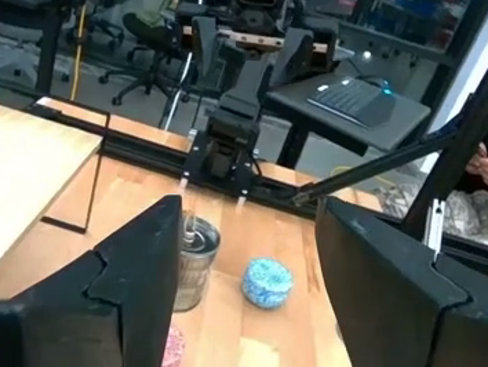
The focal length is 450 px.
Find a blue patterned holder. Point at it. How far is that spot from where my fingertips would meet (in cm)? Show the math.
Where the fingertips would meet: pixel (247, 215), depth ≈ 11.0 cm
Blue patterned holder: pixel (268, 282), depth ≈ 56.3 cm
Forward = object depth − fingertip depth = 56.3 − 11.0 = 45.3 cm
Right of the fingertips ≈ 6.8 cm
Down from the fingertips ≈ 16.3 cm
Distance = √(forward² + right² + down²) = √(45.3² + 6.8² + 16.3²) = 48.6 cm
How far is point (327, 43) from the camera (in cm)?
51.1
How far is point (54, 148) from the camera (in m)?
0.502
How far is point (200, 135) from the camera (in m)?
0.908
